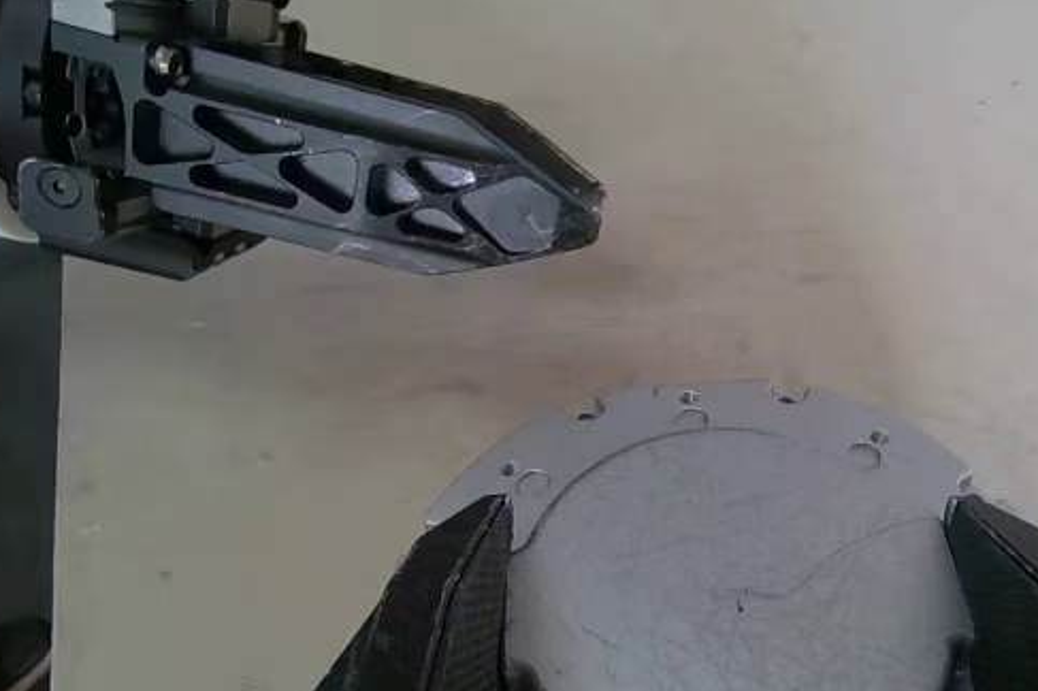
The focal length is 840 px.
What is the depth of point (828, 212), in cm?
21.5
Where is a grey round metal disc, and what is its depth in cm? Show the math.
Position in the image: (738, 615)
Endpoints: (511, 618), (962, 606)
Size in pixels = sqrt((962 - 511)^2 + (618 - 606)^2) = 451 px
True size ≈ 5.2 cm
Depth = focal length * true size / size in pixels = 840 * 5.2 / 451 = 9.7 cm
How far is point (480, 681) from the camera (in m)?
0.09
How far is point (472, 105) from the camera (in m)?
0.14
